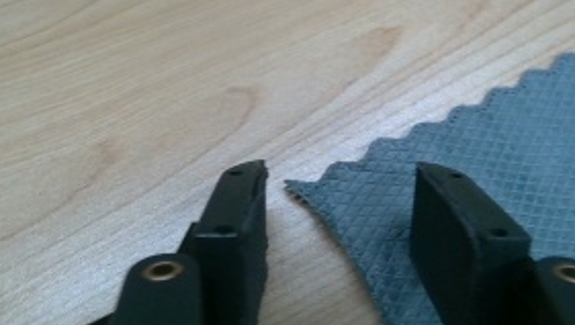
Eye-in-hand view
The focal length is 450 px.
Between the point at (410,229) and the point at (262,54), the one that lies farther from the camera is the point at (262,54).
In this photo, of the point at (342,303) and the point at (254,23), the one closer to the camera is the point at (342,303).
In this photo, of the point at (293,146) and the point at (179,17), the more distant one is the point at (179,17).
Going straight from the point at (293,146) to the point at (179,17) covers 0.060 m.
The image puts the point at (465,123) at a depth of 0.125 m.
